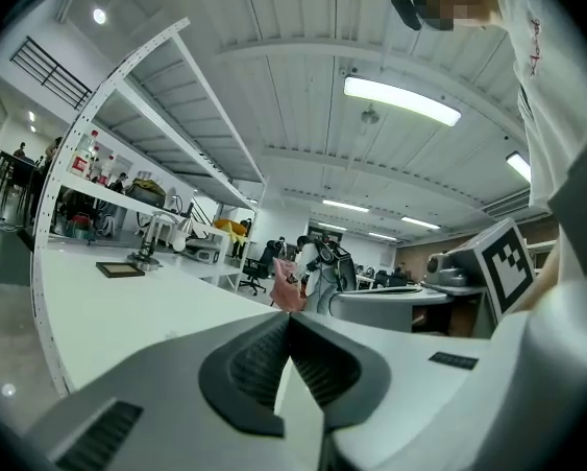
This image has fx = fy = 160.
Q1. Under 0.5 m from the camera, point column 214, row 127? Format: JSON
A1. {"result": false}

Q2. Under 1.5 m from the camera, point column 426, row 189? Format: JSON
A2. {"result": false}

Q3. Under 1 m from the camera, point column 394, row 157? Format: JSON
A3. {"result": false}

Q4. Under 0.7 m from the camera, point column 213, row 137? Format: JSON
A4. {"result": false}

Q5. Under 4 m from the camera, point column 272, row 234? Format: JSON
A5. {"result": false}

